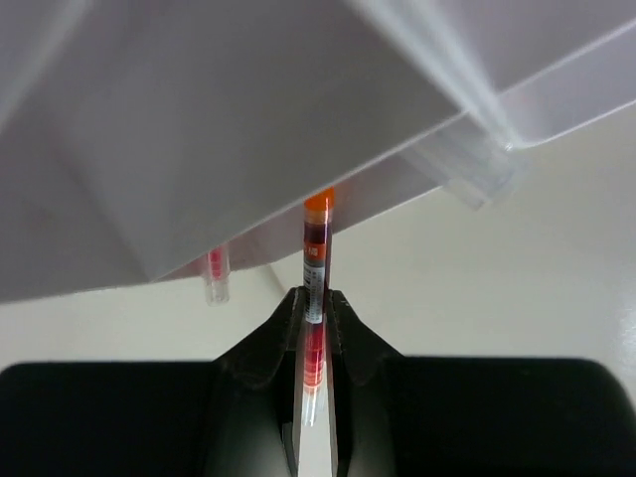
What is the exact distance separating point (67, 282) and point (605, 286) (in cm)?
32.9

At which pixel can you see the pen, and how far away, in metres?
[318, 253], 0.140 metres

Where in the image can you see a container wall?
(248, 119)

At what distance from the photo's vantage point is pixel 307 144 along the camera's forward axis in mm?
69

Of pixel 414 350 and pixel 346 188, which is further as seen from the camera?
pixel 414 350

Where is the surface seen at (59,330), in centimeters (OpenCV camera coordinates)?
(-30.5, 11.2, 46.3)

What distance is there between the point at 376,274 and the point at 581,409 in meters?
0.43

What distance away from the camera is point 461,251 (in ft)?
1.16

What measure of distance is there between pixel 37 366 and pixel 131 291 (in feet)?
1.73

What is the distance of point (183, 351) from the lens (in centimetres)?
53.8

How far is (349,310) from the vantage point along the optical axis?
11.1 cm

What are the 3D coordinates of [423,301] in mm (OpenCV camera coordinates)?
(118, 70, 421)

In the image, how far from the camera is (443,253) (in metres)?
0.37

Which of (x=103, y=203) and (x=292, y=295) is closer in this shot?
(x=103, y=203)

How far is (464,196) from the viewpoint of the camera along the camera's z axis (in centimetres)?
32.1

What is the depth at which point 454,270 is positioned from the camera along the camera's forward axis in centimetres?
36.9

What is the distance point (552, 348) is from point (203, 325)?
0.43 metres

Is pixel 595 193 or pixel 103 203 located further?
pixel 595 193

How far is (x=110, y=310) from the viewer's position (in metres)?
0.50
